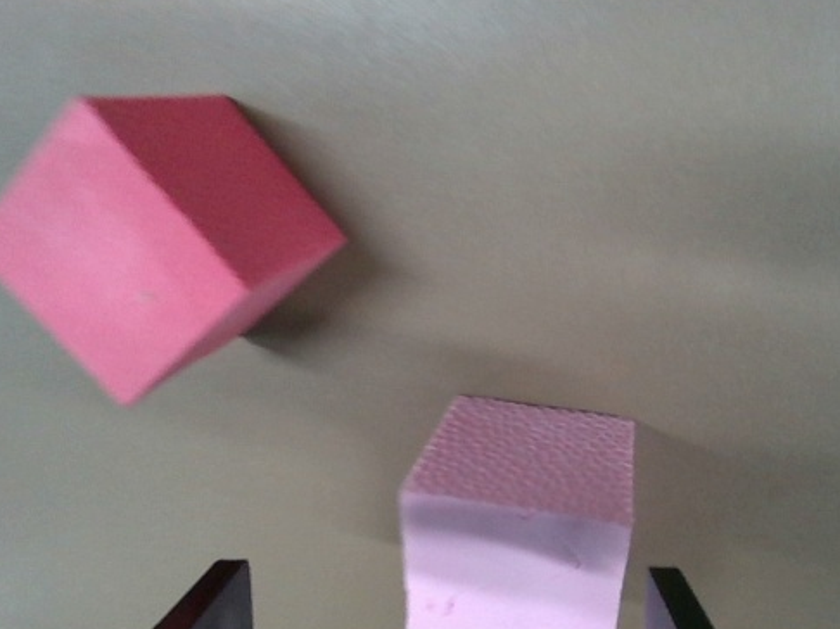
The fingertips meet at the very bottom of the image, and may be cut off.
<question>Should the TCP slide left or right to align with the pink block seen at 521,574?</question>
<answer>Right.</answer>
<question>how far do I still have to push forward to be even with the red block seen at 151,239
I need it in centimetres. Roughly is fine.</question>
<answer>~1 centimetre.</answer>
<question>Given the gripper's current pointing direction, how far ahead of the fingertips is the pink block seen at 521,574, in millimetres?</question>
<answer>~14 millimetres.</answer>
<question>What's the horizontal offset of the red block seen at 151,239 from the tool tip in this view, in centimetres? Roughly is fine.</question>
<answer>7 centimetres to the left.</answer>
